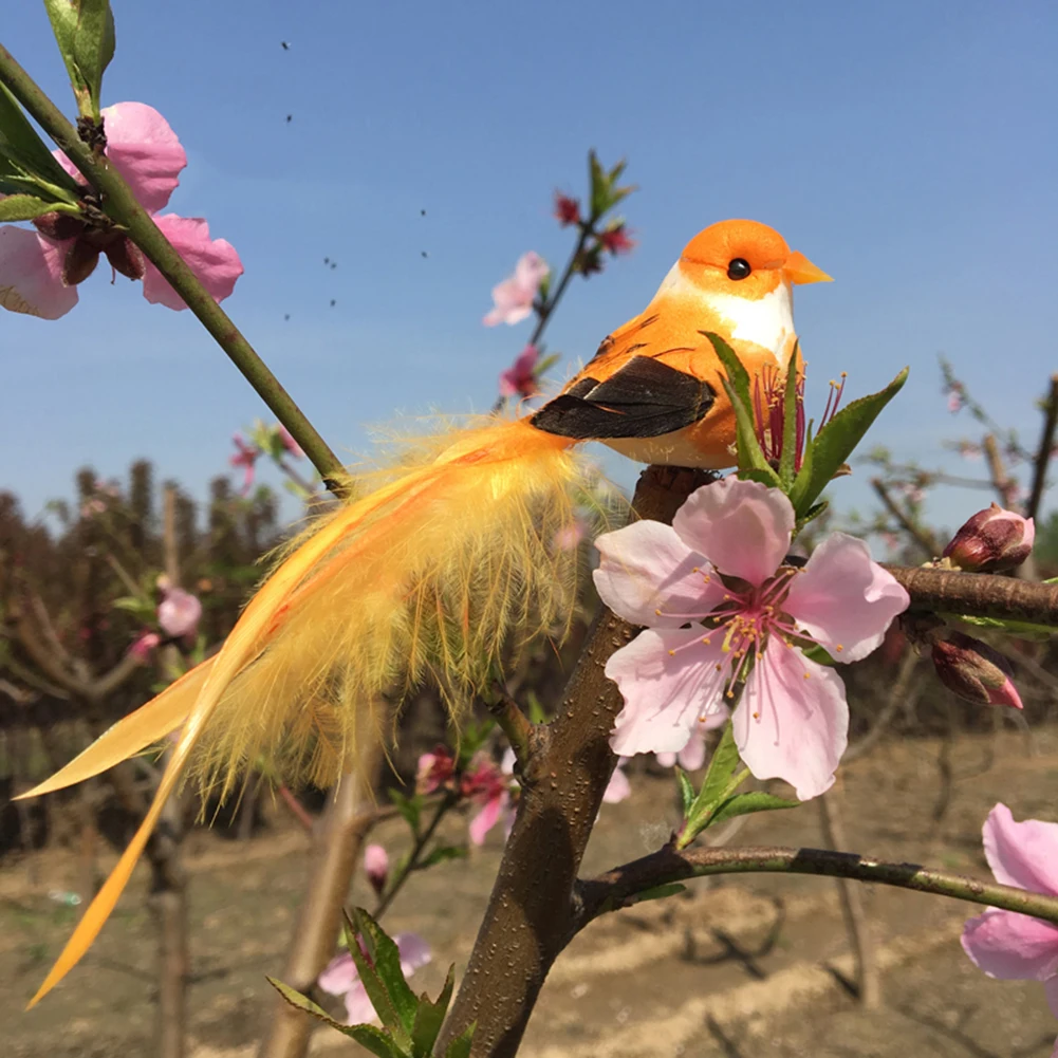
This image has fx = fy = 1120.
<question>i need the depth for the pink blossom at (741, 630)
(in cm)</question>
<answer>About 14.9 cm.</answer>
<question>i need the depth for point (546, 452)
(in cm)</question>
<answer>About 15.6 cm.</answer>
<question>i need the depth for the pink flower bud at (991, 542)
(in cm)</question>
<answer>About 15.4 cm.</answer>
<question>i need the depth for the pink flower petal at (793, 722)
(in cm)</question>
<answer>About 14.3 cm.</answer>
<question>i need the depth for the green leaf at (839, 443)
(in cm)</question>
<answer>About 13.6 cm.</answer>
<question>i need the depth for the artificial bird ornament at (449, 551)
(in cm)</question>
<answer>About 14.7 cm.</answer>
